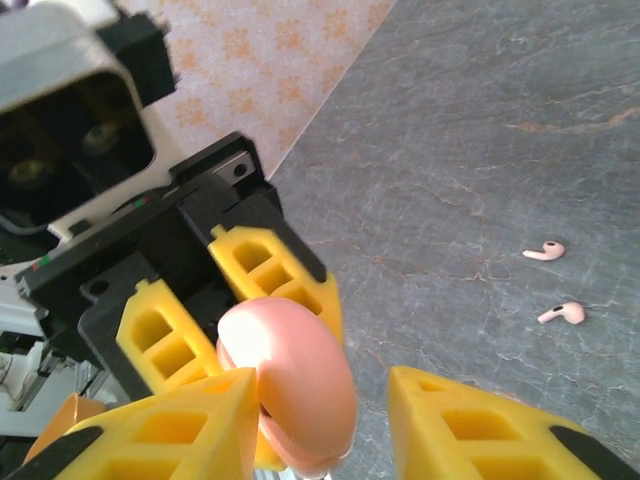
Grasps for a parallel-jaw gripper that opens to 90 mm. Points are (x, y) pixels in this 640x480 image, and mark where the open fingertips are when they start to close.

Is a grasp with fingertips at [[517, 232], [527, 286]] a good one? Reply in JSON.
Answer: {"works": false, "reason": "misses"}

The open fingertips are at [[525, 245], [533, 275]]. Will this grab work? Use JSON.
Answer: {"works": false, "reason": "misses"}

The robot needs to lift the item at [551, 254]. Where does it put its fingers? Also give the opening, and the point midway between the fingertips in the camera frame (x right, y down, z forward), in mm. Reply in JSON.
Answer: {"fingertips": [[545, 237], [556, 270]], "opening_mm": 32, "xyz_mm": [192, 14, 328]}

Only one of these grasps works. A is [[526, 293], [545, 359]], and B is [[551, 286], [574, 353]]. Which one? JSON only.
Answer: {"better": "B", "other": "slips"}

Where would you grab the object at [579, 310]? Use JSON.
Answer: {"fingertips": [[555, 297], [569, 340]]}

